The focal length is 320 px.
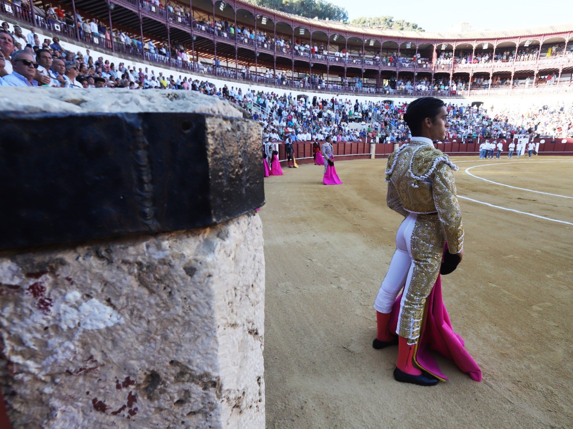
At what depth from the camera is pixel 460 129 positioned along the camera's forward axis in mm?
28780

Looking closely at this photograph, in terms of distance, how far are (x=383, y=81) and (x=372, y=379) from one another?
39.5m

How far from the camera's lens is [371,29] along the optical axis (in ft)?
111

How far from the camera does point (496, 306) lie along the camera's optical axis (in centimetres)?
253

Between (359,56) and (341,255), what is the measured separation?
122 ft

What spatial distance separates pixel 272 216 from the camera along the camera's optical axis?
546 cm

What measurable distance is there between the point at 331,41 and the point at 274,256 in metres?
36.0

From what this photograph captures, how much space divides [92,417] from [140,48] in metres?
20.4

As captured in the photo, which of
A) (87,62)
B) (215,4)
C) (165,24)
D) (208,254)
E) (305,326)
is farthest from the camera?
(215,4)

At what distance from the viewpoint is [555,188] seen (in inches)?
332

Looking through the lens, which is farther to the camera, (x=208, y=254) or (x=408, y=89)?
(x=408, y=89)

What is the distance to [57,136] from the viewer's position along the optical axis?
536mm

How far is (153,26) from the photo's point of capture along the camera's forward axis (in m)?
21.0

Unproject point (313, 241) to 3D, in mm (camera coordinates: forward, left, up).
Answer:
(4224, -356, -350)

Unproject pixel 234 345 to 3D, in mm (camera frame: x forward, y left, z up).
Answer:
(829, 134, -337)

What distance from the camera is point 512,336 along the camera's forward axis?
7.09 ft

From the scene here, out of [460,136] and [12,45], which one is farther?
[460,136]

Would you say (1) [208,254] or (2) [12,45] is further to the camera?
(2) [12,45]

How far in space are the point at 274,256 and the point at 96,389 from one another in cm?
301

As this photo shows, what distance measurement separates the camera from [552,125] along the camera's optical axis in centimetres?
2898

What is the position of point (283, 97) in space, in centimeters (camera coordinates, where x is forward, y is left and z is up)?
(2369, 20, 854)

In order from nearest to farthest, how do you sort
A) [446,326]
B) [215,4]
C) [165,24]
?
[446,326]
[165,24]
[215,4]

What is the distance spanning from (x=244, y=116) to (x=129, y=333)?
644mm
